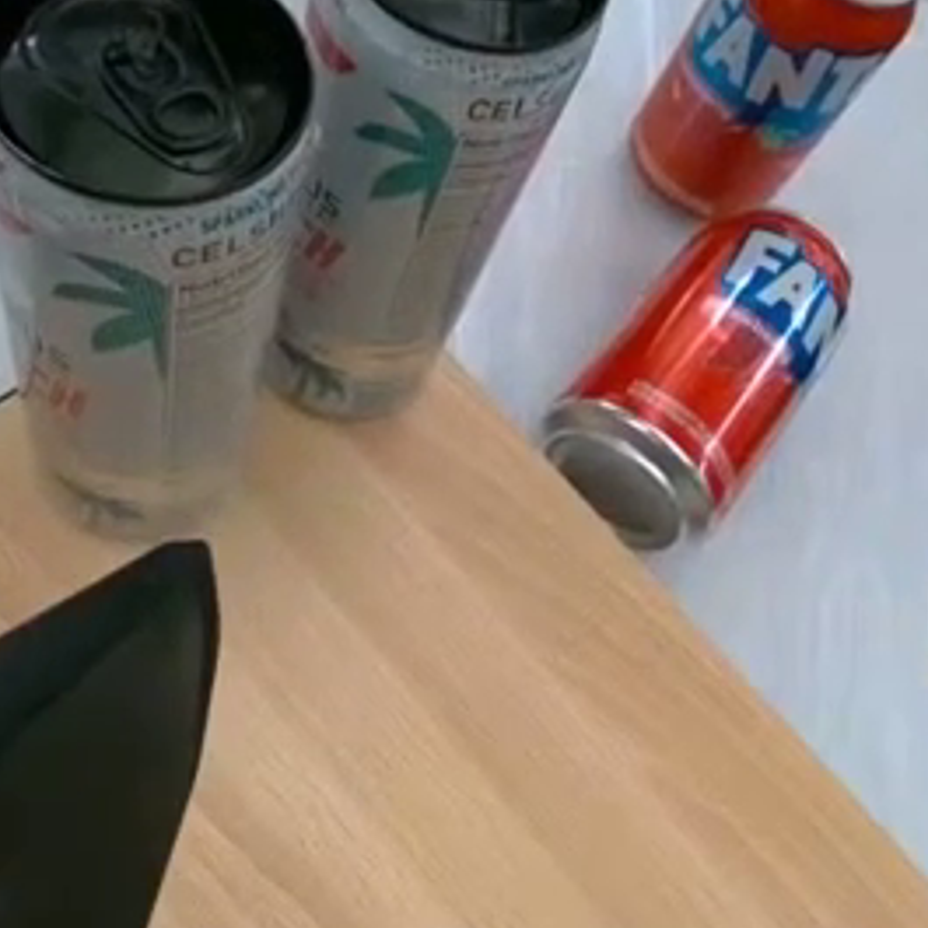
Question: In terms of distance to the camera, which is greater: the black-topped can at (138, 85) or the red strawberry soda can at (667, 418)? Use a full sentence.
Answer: In terms of distance to the camera, between the black-topped can at (138, 85) and the red strawberry soda can at (667, 418) the larger belongs to the red strawberry soda can.

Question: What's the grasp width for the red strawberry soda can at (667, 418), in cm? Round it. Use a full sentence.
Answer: A grasp on the red strawberry soda can at (667, 418) requires a jaw opening of about 6 cm.

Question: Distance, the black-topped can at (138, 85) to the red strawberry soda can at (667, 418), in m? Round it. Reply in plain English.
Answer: Straight-line distance, the black-topped can at (138, 85) to the red strawberry soda can at (667, 418): 0.20 m.

